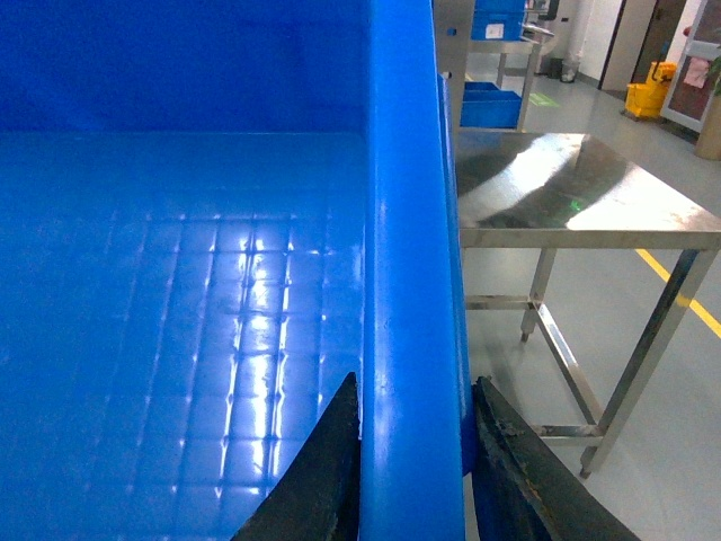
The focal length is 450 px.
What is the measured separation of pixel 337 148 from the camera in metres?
0.284

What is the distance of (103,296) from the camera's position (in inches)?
9.87

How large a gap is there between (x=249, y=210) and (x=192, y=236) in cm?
3.6

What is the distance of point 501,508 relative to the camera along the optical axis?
73 millimetres

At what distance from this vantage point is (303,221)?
0.865 feet

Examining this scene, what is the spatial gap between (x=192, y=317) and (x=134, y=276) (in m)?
0.044

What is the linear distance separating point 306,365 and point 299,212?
90 mm

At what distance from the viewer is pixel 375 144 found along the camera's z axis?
0.311ft

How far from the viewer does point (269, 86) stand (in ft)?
0.855

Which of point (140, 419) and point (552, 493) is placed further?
point (140, 419)

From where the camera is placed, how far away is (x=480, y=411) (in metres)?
0.079

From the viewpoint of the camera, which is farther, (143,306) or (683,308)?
(683,308)

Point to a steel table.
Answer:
(586, 192)

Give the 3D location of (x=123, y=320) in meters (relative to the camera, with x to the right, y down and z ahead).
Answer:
(-0.133, 0.022, 0.245)

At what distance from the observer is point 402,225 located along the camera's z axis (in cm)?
8.7

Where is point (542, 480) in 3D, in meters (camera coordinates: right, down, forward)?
(0.026, 0.030, 0.067)

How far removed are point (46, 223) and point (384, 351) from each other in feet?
0.881
